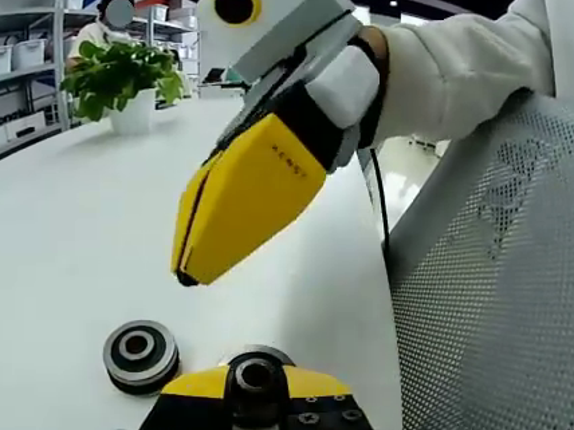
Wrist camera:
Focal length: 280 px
Q: Camera distance of the point at (107, 406)? In mm, please. Roughly is fine. Answer in JSON.
A: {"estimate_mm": 102}
Q: How far is the point at (170, 277) from me, looking through this camera? In mm, please. Roughly is fine. Answer in JSON.
A: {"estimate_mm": 203}
Q: How far does the point at (486, 247) lie from the point of view of this shot? In mm, please. Roughly is fine. Answer in JSON.
A: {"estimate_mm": 169}
Q: Estimate the camera's range to the point at (472, 240). In mm, please. Roughly is fine. Answer in JSON.
A: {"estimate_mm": 184}
